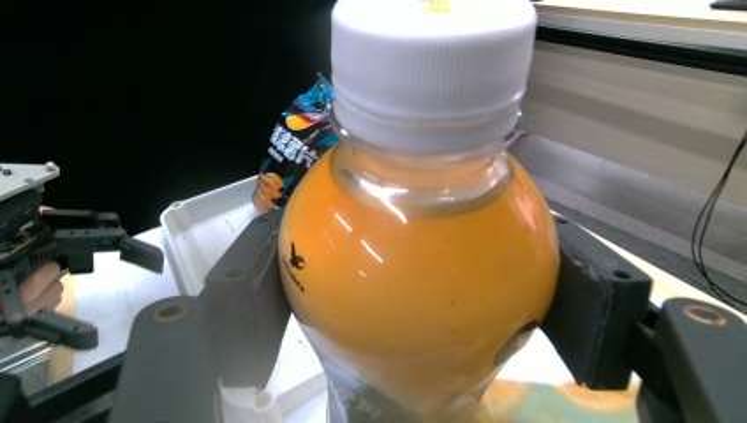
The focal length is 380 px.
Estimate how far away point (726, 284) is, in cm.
120.3
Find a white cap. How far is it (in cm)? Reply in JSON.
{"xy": [432, 57], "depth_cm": 5.2}
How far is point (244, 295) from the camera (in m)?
0.07
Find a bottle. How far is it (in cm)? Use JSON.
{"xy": [418, 237], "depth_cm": 6.6}
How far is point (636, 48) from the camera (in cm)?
93.0
